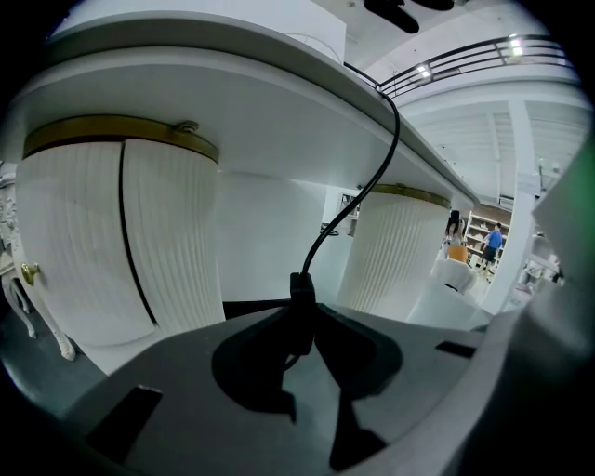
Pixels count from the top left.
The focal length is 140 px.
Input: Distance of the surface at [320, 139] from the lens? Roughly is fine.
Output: 15cm
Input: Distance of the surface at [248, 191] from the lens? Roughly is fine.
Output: 55cm
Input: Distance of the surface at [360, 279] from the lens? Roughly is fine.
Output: 39cm
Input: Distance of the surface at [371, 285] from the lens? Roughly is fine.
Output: 37cm
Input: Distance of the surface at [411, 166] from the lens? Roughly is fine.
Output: 15cm
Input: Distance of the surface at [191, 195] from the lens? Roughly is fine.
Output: 17cm
